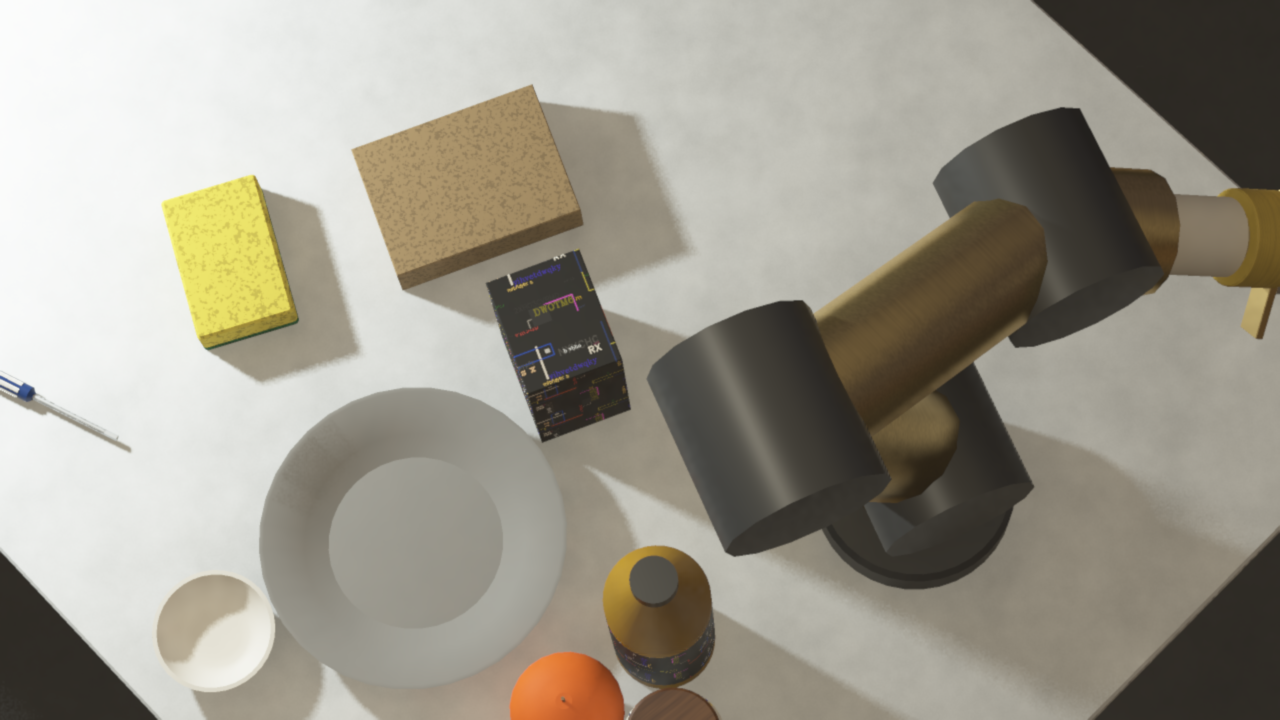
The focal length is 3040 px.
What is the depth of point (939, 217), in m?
2.126
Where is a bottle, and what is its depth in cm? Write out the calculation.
Location: (660, 616)
Opposite edges: (607, 623), (712, 610)
Apparent size = sqrt((712 - 607)**2 + (623 - 610)**2) = 106 px
Physical size ~ 6.7 cm
Depth = focal length * physical size / apparent size = 3040 * 6.7 / 106 = 192.2 cm
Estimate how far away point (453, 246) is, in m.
2.098
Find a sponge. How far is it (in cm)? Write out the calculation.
Location: (229, 262)
Opposite edges: (208, 187), (250, 337)
Apparent size = sqrt((250 - 208)**2 + (337 - 187)**2) = 156 px
Physical size ~ 11.1 cm
Depth = focal length * physical size / apparent size = 3040 * 11.1 / 156 = 216.3 cm
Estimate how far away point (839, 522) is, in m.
2.033
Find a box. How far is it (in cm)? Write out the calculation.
Location: (467, 187)
Opposite edges: (377, 219), (558, 153)
Apparent size = sqrt((558 - 377)**2 + (219 - 153)**2) = 193 px
Physical size ~ 13.4 cm
Depth = focal length * physical size / apparent size = 3040 * 13.4 / 193 = 211.1 cm
